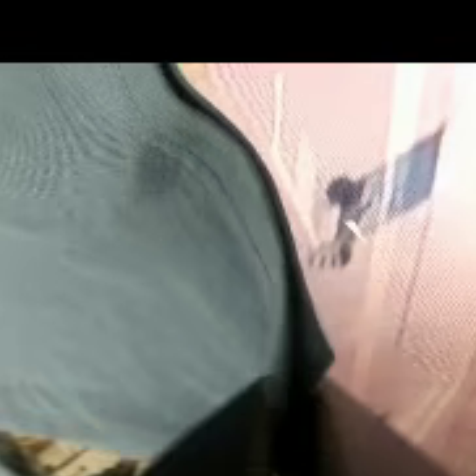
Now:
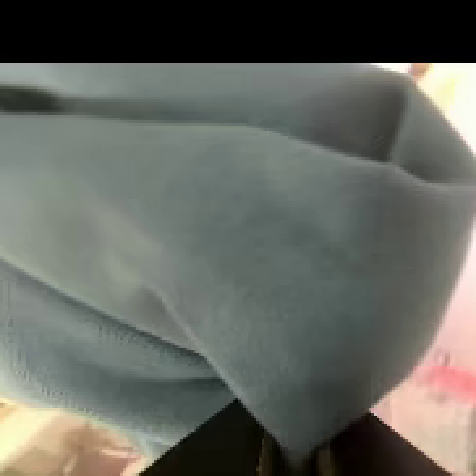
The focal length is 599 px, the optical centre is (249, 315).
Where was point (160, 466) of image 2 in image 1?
on the gripper
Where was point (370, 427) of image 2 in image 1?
on the gripper
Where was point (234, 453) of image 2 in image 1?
on the gripper
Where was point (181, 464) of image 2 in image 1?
on the gripper
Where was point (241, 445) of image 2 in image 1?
on the gripper
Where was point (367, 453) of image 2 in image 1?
on the gripper
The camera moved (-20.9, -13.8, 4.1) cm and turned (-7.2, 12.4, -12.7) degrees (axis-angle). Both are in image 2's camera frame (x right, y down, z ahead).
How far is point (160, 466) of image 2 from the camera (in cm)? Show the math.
Match in image 1: it moves with the camera, so can't triangulate
Estimated depth ≈ 11.5 cm
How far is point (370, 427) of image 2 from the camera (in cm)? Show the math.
Match in image 1: it moves with the camera, so can't triangulate
Estimated depth ≈ 13.2 cm
